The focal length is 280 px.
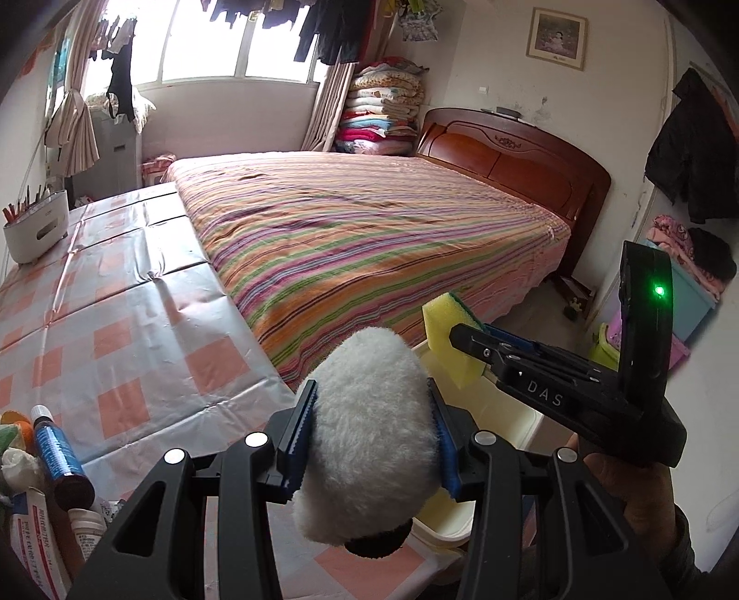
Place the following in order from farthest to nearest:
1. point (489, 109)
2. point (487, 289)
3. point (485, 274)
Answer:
point (489, 109)
point (487, 289)
point (485, 274)

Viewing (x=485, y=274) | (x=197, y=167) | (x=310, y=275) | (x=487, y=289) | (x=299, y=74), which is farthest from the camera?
(x=299, y=74)

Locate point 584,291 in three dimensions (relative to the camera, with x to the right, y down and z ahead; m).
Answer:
(1.536, -0.158, 1.595)

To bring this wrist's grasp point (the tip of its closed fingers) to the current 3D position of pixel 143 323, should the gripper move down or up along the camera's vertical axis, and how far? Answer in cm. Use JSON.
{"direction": "up", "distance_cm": 2.3}

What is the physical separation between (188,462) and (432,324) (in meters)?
0.189

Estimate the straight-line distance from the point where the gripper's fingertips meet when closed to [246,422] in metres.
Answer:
0.142

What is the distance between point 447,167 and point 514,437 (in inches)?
89.84

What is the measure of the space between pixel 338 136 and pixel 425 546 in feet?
9.929

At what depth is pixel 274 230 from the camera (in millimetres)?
483

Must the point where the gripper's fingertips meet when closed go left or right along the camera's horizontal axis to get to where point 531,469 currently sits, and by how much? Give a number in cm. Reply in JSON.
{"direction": "right", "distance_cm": 4.7}

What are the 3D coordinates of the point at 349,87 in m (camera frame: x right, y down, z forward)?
(-0.198, -2.253, 2.166)

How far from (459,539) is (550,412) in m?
0.126

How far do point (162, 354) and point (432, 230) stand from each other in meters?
0.613

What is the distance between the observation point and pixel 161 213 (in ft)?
1.705

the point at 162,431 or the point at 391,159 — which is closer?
the point at 162,431

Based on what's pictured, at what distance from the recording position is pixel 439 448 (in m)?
0.081

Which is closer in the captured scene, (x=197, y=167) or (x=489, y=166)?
(x=197, y=167)

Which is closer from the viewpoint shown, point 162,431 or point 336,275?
point 162,431

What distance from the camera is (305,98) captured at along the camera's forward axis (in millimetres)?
2217

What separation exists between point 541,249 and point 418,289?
895mm

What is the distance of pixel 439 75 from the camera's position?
6.255ft

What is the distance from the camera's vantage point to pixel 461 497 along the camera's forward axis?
61mm

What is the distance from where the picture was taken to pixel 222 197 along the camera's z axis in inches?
24.51

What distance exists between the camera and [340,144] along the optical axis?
2465 mm

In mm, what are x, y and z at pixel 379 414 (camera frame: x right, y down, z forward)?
(4, 34, 91)

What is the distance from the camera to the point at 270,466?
2.69 inches

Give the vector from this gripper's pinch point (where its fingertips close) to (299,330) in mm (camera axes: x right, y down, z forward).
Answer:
(-88, -13, 217)
